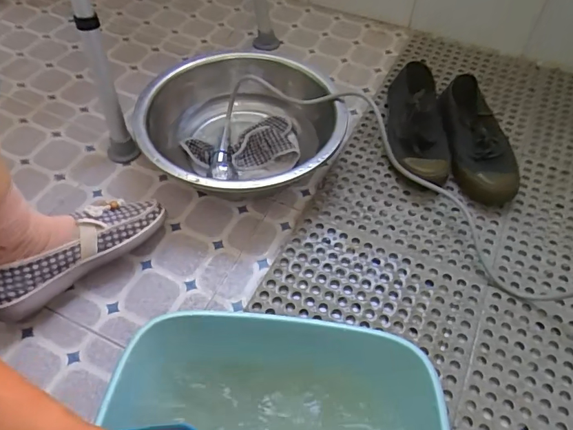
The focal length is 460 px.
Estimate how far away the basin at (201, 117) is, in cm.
74.9
